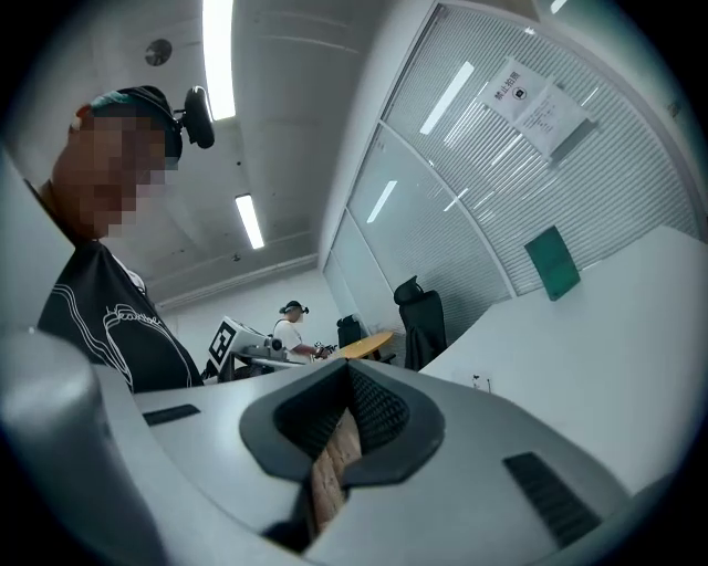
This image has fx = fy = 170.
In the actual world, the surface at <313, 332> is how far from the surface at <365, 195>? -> ~310 centimetres
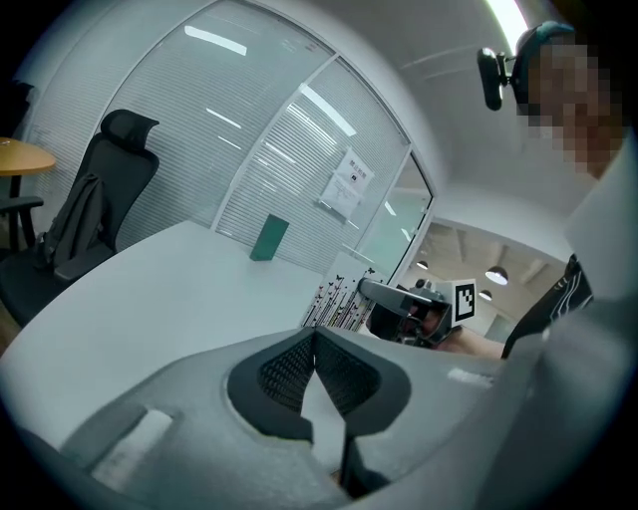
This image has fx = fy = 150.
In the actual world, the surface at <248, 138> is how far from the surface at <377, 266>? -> ~168 centimetres
